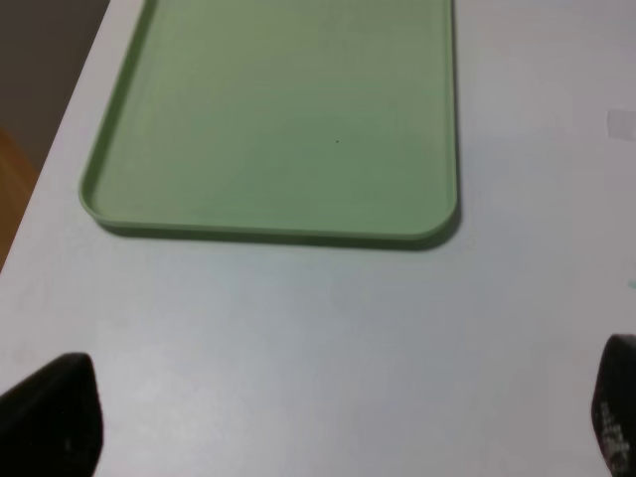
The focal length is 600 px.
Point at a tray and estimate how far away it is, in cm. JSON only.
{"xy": [272, 119], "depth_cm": 46.3}
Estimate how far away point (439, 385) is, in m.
0.353
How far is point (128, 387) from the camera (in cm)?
36.2
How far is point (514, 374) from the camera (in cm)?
35.5
